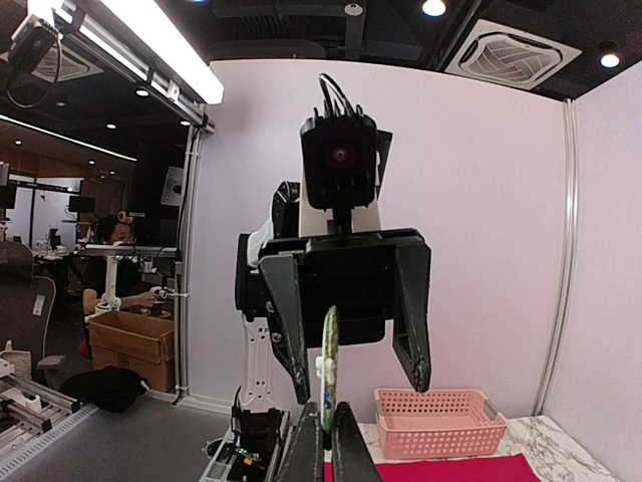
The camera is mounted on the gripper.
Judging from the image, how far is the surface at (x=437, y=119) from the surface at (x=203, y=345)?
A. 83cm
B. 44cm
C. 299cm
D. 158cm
A.
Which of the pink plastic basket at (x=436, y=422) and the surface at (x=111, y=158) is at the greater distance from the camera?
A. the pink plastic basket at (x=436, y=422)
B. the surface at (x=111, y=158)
B.
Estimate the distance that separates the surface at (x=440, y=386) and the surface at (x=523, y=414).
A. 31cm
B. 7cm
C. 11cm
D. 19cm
A.
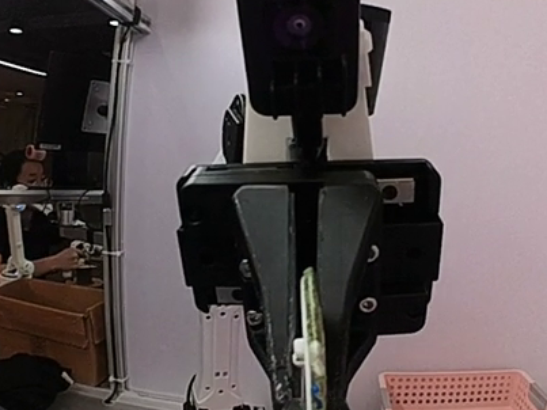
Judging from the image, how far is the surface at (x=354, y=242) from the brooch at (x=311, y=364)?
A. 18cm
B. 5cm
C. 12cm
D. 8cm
B.
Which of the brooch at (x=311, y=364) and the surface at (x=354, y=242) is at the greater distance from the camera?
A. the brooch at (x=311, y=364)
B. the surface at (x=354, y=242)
B.
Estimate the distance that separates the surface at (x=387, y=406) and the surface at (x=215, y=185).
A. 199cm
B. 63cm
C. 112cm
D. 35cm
B.
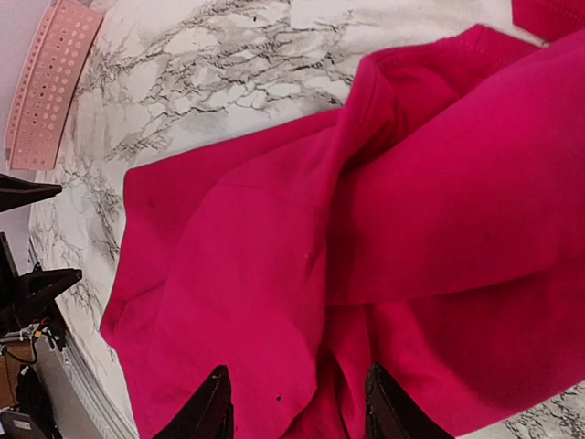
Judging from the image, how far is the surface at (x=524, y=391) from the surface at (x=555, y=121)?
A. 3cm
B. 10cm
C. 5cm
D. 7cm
B.
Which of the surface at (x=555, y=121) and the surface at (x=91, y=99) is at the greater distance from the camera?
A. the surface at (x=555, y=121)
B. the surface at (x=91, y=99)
B.
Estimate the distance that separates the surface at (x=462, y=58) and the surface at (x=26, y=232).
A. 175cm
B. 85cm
B.
